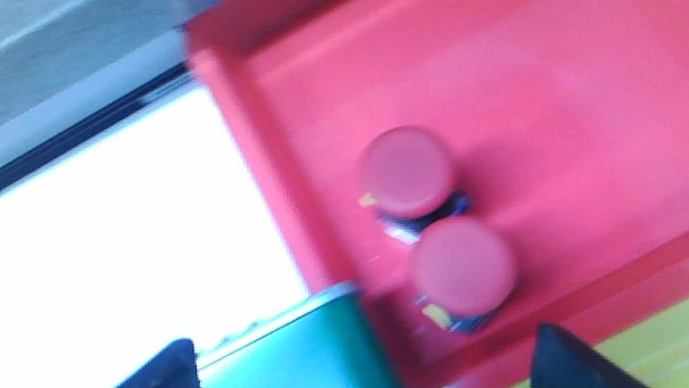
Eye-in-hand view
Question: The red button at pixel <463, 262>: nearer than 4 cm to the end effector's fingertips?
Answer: no

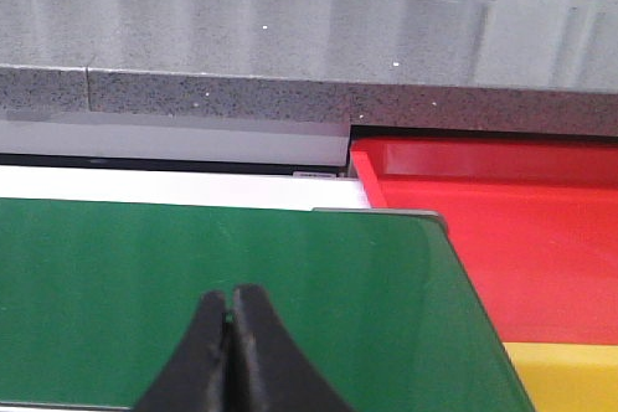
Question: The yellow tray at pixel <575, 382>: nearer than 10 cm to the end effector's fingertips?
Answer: no

